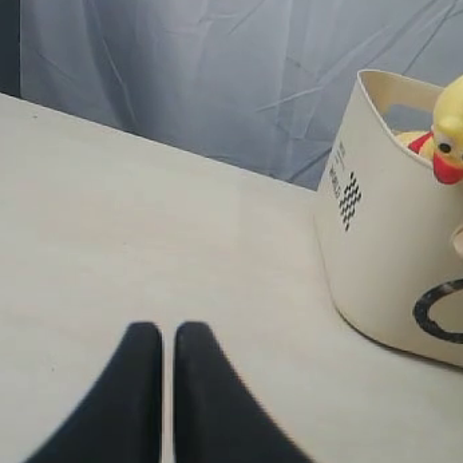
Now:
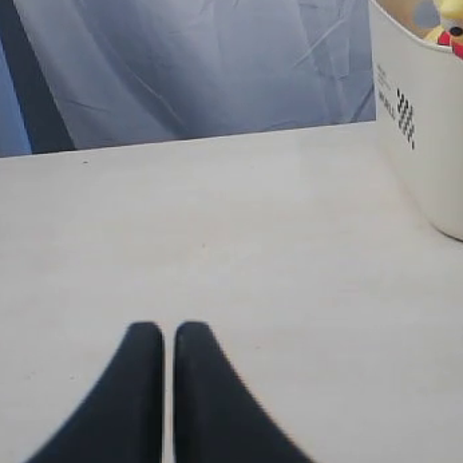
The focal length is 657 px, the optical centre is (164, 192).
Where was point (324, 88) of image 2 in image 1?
[276, 142]
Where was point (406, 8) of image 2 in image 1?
[382, 103]
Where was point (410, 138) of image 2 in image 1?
[346, 220]
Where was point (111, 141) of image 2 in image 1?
[59, 106]
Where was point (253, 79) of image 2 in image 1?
[217, 106]
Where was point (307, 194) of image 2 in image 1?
[233, 233]
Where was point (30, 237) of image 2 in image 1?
out of view
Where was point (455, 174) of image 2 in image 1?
[375, 269]
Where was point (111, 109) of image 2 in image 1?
[72, 75]
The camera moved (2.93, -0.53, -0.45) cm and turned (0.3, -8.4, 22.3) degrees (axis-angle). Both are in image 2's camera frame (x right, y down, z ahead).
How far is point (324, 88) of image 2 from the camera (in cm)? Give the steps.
Same point in image 1: (276, 142)
Lens distortion: small
With the camera's turn undone = (276, 142) rotated by (-0.3, 8.4, -22.3) degrees = (348, 85)
Shift in x = 348 - 324 = 24 px
Pixels from centre = 348 - 164 = 184 px
Depth = (focal length * move right - pixels from centre * move ahead) / shift = (657 * 2.93 - 184 * (-0.45)) / 24 = (1925.01 - (-82.8)) / 24 = 2007.81 / 24 = 83.7 cm
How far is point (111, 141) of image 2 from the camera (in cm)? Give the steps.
Same point in image 1: (59, 106)
Lens distortion: small
With the camera's turn undone = (59, 106) rotated by (-0.3, 8.4, -22.3) degrees = (130, 138)
Shift in x = 130 - 111 = 19 px
Pixels from centre = 130 - 164 = -34 px
Depth = (focal length * move right - pixels from centre * move ahead) / shift = (657 * 2.93 - (-34) * (-0.45)) / 19 = (1925.01 - 15.3) / 19 = 1909.71 / 19 = 100.5 cm
